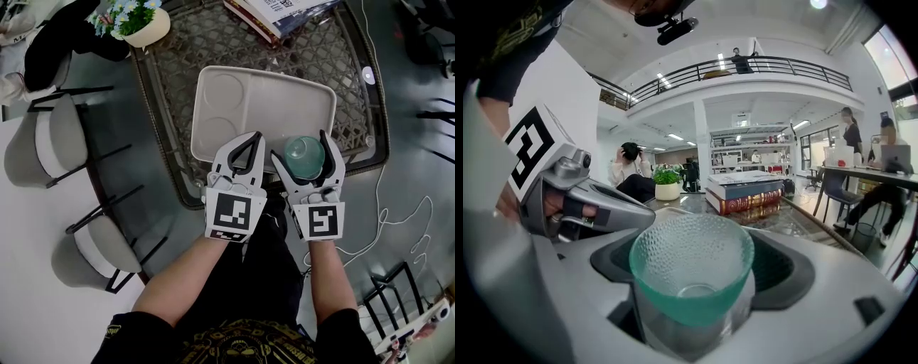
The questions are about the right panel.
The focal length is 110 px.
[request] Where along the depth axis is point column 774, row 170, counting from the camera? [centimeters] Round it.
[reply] The distance from the camera to point column 774, row 170 is 437 cm.
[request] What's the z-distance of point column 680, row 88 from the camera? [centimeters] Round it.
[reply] Relative to the camera, point column 680, row 88 sits at a depth of 217 cm.
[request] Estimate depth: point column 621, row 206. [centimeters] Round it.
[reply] Point column 621, row 206 sits 10 cm from the camera.
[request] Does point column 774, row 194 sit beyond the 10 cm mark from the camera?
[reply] Yep.
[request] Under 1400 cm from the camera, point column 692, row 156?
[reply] Yep.
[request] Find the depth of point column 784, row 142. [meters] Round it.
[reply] Along the camera's viewing axis, point column 784, row 142 is 2.02 m out.
